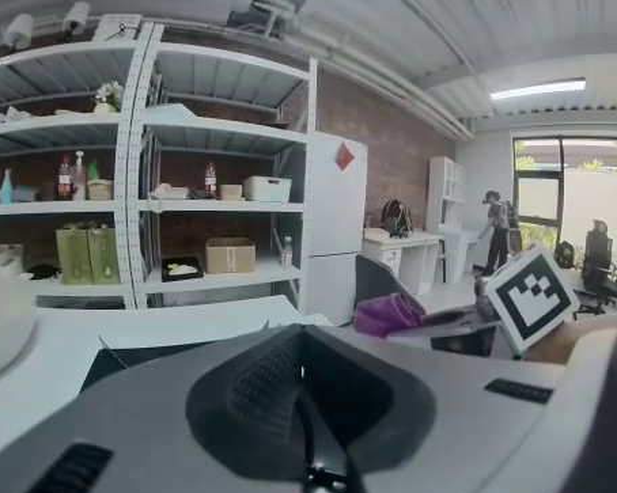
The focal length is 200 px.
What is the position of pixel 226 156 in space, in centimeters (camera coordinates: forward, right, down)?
(149.2, -66.5, -72.4)

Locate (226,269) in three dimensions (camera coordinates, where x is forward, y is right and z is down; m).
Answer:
(1.132, -0.472, 0.139)

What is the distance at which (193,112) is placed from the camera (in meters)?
1.276

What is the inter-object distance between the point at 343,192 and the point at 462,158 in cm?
388.2

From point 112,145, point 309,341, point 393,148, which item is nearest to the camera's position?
point 309,341

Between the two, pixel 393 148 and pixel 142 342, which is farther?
pixel 393 148

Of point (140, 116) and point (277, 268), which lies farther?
point (277, 268)

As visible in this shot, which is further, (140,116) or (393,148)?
(393,148)

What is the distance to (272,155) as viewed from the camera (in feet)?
5.369

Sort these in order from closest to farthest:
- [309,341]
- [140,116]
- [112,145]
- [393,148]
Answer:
[309,341] → [140,116] → [112,145] → [393,148]

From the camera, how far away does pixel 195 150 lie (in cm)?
133.4

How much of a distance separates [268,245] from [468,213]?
4.057 m

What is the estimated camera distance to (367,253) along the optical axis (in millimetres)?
1969

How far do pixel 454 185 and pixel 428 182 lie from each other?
0.528 metres

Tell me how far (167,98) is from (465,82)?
354.5 centimetres

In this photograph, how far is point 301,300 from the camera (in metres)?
1.365

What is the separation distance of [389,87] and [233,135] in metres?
2.067

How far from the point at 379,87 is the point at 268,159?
5.483 ft

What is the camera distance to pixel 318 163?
1.287 metres

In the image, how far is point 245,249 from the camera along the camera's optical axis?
116.2cm

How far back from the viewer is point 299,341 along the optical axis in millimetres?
108

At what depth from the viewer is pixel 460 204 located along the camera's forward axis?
339.8 centimetres

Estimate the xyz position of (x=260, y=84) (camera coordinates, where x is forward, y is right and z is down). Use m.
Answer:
(1.152, -0.324, -1.119)
